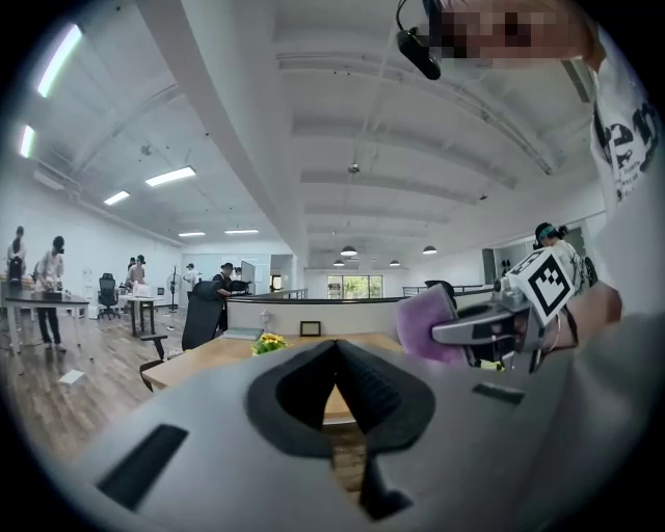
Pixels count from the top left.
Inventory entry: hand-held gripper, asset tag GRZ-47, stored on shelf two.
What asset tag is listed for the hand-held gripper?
GRZ-47
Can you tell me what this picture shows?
A fisheye view of a bright, open office with wooden desks, black chairs and several people, seen past a gripper in the foreground, while another gripper with a black-and-white square marker holds something purple on the right.
Please report the distance between the lens and the spot at <271, 164>. (in m) Number only.
1.66
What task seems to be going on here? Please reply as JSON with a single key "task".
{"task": "holding a purple item with a hand-held gripper at a desk"}
camera to the spot near <270, 343> distance pls
(in m) Number only.
0.59
Which of the spot at <352, 165> or the spot at <276, 313> is the shorter distance from the camera?
spot at <276, 313>
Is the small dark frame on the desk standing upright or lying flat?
Standing upright
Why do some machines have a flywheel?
A flywheel stores rotational energy, which helps keep the machine's speed steady.
